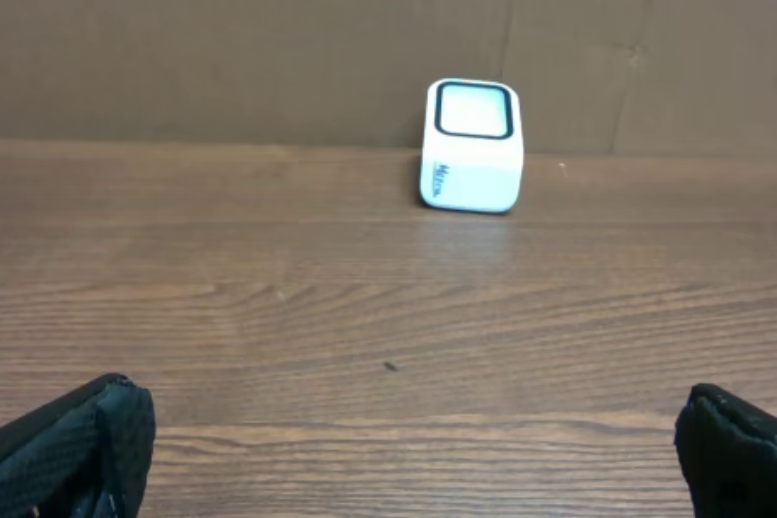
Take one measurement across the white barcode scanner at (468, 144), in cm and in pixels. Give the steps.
True size ≈ 8.6 cm
Opposite edges: (425, 141), (522, 150)
Apparent size = √((522 - 425)² + (150 - 141)²) = 97 px
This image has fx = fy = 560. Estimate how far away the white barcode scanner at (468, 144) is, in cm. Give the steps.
Distance = focal length · true size / apparent size = 560 · 8.6 / 97 = 49.6 cm
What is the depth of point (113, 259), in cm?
41.3
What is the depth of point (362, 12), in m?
0.572
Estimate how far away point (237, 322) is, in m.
0.362
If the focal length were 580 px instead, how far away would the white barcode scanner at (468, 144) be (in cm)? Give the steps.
Distance = focal length · true size / apparent size = 580 · 8.6 / 97 = 51.4 cm
